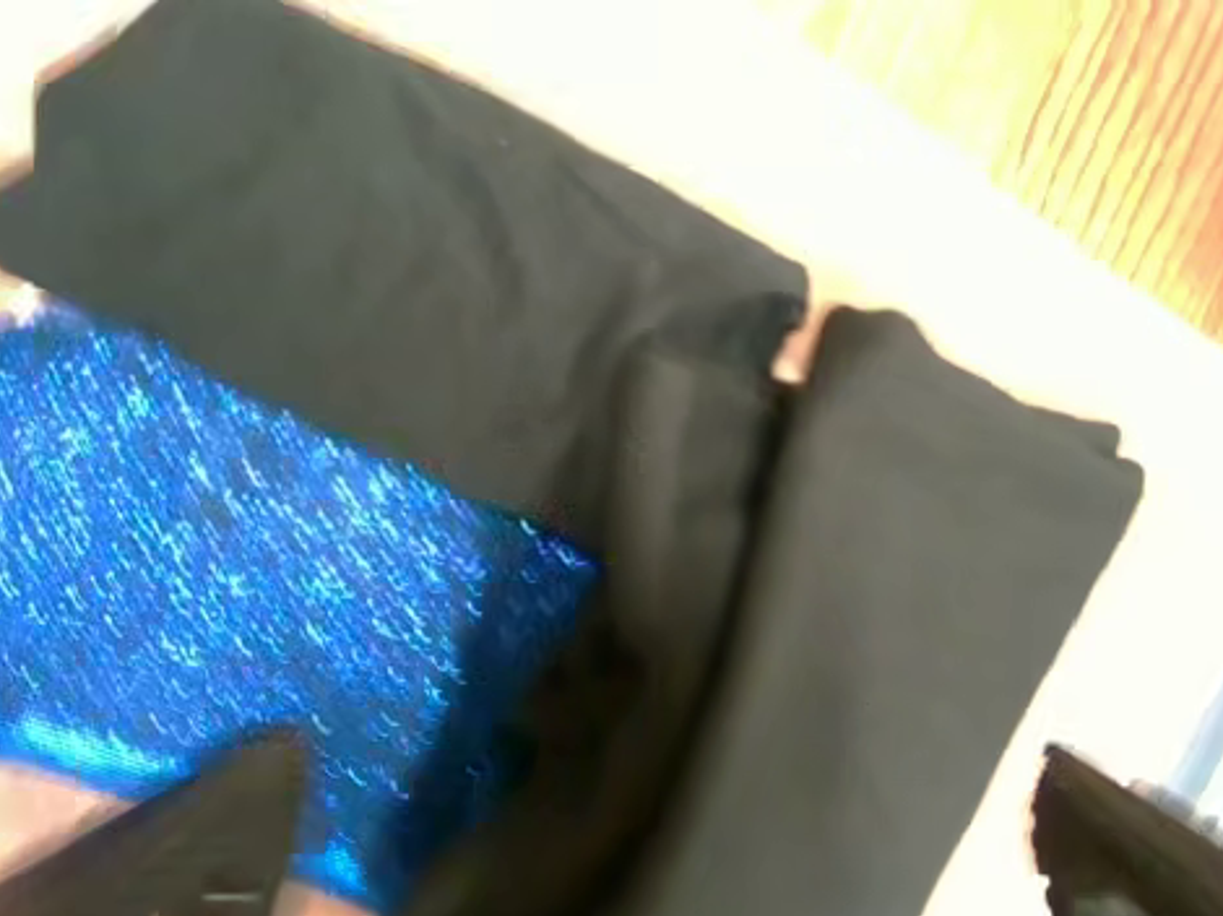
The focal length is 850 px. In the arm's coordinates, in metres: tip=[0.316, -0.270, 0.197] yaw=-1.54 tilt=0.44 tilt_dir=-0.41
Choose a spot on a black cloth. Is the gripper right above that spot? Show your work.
Black cloth: pixel (204, 219)
Where the gripper would land: (554, 559)
Gap right in the image ~ -0.089 m
Gap up in the image ~ 0.089 m
Image right, in the arm's axes = (cos(yaw), sin(yaw)) = (cos(-1.54), sin(-1.54)) = (0.031, -1.000)
Image up, in the arm's axes = (-sin(yaw), cos(yaw)) = (1.000, 0.031)
Move = gap right * image right + gap up * image up = -0.089 * (0.031, -1.000) + 0.089 * (1.000, 0.031) = (0.086, 0.092) m
Goal = tip + move = (0.316, -0.270) + (0.086, 0.092) = (0.402, -0.178) m
Distance to move = sqrt(0.086**2 + 0.092**2) = 0.126 m
Lined up (within 0.02 m)? 0.126 >= 0.02, so no
